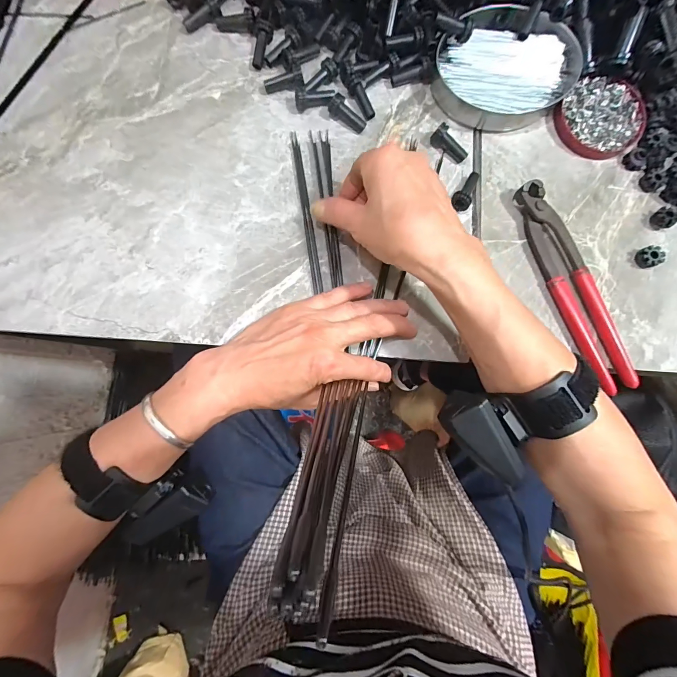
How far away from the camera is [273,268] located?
12.18 inches

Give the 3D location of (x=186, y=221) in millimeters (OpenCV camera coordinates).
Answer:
(-139, -107, 310)

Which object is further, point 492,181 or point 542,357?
point 492,181

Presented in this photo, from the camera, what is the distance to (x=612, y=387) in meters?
0.291

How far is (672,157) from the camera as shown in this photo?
0.329 m

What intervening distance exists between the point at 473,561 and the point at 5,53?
720 mm

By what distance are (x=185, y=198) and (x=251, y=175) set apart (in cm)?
6.4

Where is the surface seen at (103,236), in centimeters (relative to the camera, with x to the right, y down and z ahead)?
(-21.1, -9.1, 30.4)

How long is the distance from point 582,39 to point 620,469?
38.3 cm

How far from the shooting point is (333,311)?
0.910 ft

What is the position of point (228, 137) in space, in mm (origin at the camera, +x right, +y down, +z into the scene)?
(-104, -190, 321)

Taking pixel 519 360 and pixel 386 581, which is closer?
pixel 519 360

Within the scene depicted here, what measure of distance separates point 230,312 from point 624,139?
1.354ft

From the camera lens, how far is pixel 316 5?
31.6 cm

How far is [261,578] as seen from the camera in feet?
1.282

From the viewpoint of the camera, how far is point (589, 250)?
322 millimetres

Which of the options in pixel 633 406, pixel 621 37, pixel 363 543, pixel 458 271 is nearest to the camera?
pixel 458 271

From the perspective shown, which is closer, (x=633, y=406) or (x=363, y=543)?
(x=363, y=543)

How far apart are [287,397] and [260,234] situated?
15.3 cm

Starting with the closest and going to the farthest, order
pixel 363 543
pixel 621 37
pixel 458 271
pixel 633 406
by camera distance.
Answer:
pixel 458 271 < pixel 621 37 < pixel 363 543 < pixel 633 406

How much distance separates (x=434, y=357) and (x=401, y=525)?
260mm

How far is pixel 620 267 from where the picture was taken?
320mm

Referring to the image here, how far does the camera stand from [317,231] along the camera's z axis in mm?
313
